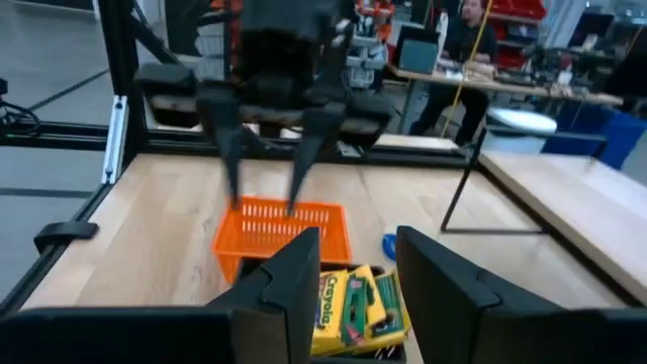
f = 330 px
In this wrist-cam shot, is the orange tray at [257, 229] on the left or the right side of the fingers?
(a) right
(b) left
(b)
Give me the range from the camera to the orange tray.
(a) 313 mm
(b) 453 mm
(b)
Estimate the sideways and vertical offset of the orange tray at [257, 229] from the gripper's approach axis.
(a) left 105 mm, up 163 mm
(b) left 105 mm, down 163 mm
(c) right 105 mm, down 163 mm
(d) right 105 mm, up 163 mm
(b)
